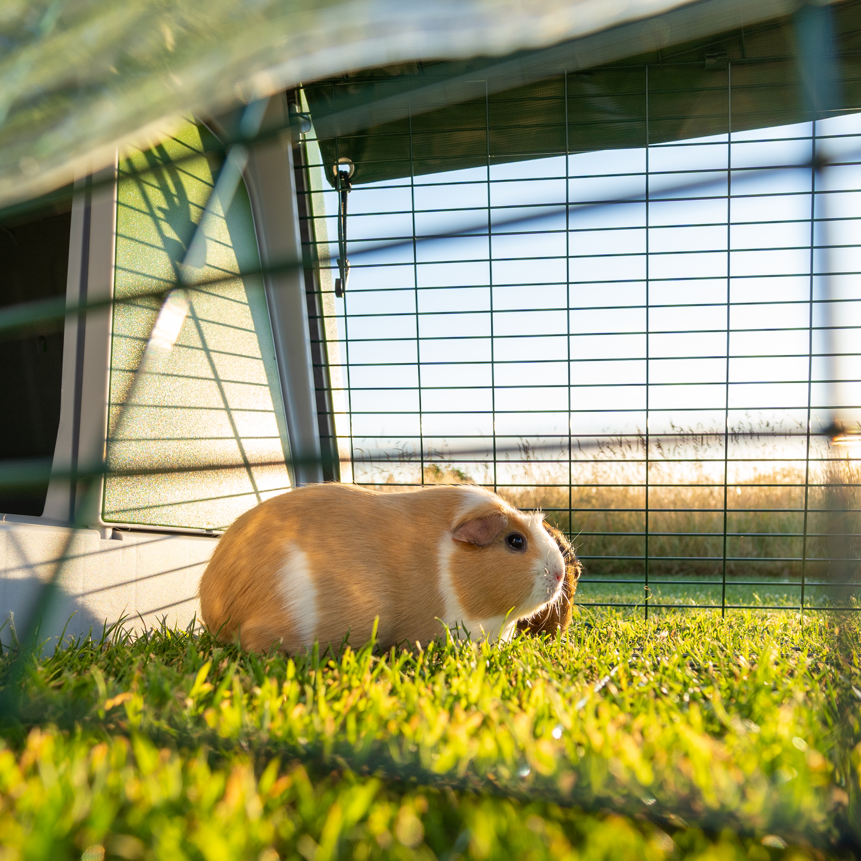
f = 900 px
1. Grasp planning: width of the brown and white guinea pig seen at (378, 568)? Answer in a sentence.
In reality, the brown and white guinea pig seen at (378, 568) is 9.9 centimetres wide.
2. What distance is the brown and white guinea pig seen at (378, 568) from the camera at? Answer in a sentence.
Measured from the camera, the brown and white guinea pig seen at (378, 568) is 56.5 centimetres away.
